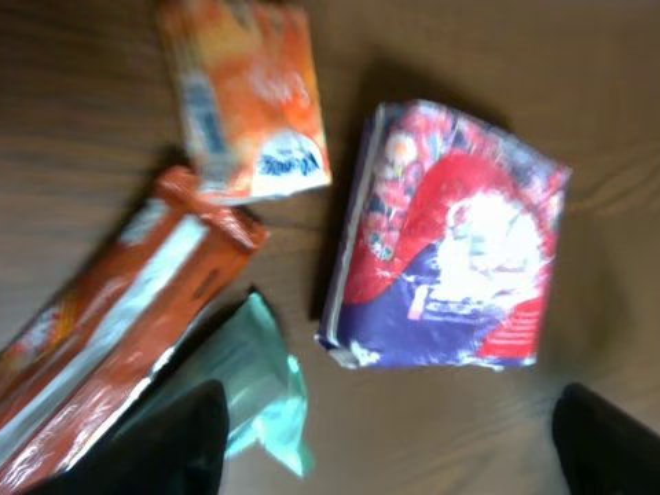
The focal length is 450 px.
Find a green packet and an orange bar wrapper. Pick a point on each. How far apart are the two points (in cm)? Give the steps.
Green packet: at (242, 358), depth ≈ 18.8 cm
Orange bar wrapper: at (237, 41), depth ≈ 15.9 cm
Offset in the image plane ≈ 12.1 cm
Depth offset = 18.8 - 15.9 = 2.9 cm
Distance = sqrt(offset in the image plane^2 + depth offset^2) = sqrt(12.1^2 + 2.9^2) = 12.4 cm
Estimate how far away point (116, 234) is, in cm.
17.5
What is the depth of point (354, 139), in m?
0.234
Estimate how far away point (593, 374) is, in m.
0.436
